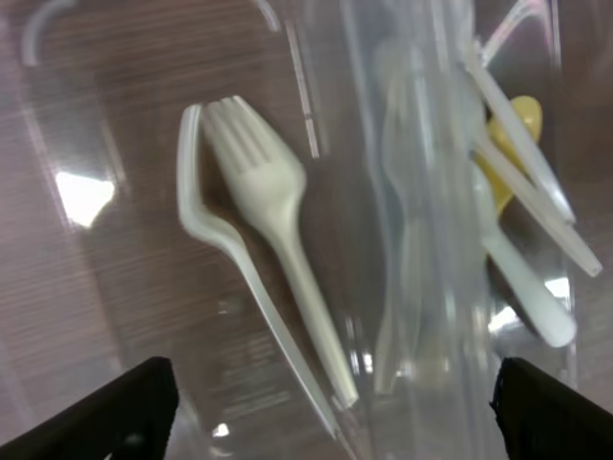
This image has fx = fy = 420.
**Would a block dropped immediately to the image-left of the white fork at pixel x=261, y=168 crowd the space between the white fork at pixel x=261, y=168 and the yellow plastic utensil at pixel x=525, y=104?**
no

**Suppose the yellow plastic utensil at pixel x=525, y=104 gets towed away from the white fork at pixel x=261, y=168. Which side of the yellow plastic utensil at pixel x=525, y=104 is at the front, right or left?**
right

